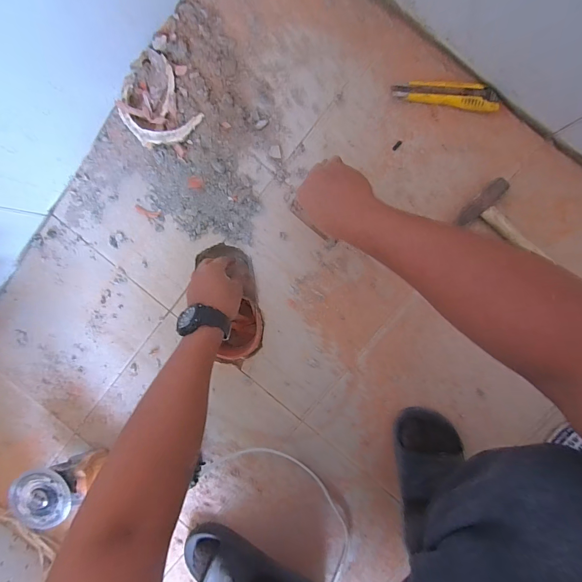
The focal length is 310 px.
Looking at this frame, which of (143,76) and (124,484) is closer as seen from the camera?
(124,484)

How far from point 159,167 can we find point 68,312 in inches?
12.41

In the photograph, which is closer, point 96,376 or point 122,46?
point 122,46

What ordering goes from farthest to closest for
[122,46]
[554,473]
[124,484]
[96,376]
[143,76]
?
[96,376] → [143,76] → [122,46] → [124,484] → [554,473]

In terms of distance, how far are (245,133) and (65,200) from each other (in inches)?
13.58

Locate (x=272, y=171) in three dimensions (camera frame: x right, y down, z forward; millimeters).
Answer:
(-31, -202, 531)

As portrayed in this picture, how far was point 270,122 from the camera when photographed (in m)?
0.522

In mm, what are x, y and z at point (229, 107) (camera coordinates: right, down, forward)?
(-101, -303, 520)

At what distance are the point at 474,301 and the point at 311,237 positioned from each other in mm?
321

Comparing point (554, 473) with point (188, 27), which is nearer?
point (554, 473)

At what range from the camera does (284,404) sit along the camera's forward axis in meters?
0.562

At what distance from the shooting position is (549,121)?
0.475 m

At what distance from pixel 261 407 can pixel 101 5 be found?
25.18 inches

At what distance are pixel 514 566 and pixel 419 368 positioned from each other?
36.4 cm

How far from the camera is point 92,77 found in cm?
46.5

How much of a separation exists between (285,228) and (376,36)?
34.3 cm

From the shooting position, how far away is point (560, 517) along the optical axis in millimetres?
177

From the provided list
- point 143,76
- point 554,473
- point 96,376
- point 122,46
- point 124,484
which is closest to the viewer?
point 554,473

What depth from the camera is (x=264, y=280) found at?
1.785ft

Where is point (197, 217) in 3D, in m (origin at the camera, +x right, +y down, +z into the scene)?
(-0.162, -0.127, 0.542)

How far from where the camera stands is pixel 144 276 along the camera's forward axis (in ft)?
1.847

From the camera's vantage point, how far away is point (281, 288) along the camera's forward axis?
1.785 ft

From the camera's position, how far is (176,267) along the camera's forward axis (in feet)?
1.821
